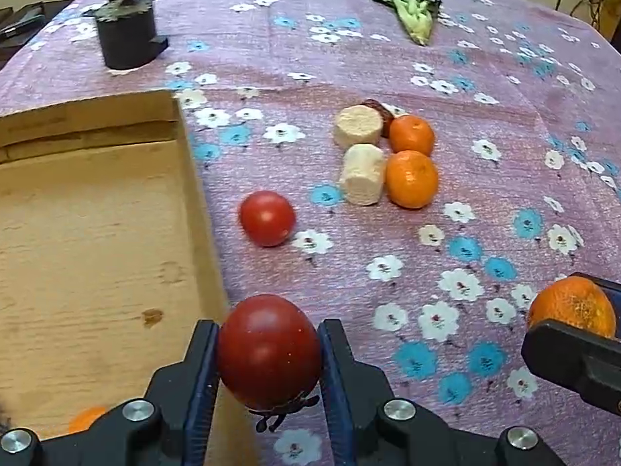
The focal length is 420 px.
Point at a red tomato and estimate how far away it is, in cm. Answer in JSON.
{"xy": [269, 351], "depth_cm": 10.2}
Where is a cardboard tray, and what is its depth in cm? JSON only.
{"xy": [170, 191], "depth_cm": 25.1}
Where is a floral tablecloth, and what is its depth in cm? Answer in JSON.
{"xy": [556, 108], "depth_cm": 34.9}
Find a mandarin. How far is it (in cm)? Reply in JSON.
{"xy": [573, 308], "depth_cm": 9.8}
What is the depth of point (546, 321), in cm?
9.5
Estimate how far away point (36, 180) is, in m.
0.247
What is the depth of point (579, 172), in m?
0.276
